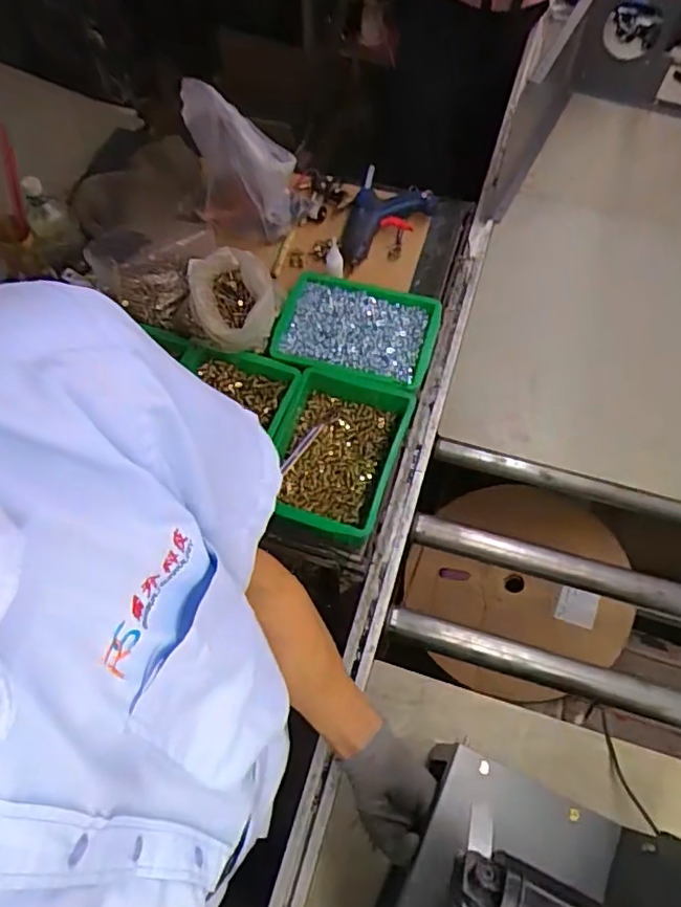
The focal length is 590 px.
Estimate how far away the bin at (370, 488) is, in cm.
87.3
